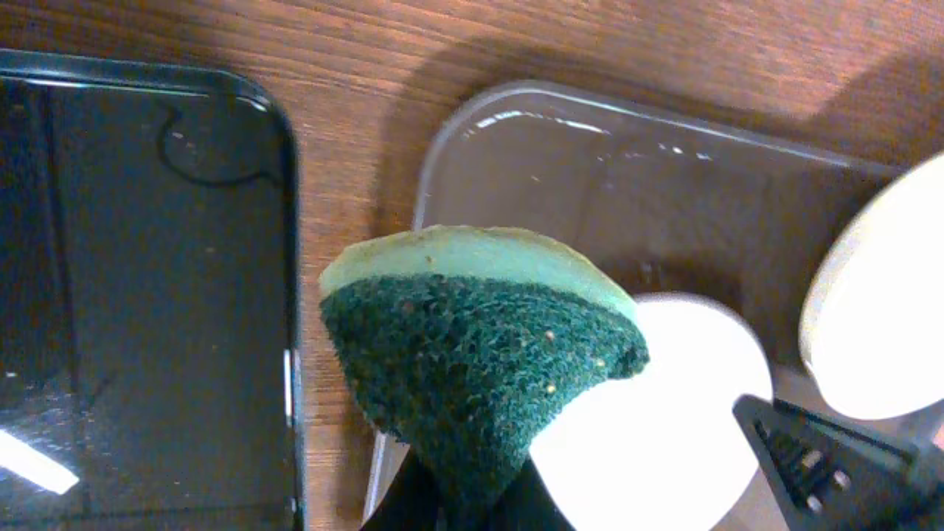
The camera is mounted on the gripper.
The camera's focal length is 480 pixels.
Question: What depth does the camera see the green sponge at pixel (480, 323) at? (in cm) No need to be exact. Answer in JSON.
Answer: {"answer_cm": 7}

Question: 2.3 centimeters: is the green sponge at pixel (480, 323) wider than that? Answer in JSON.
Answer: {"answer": true}

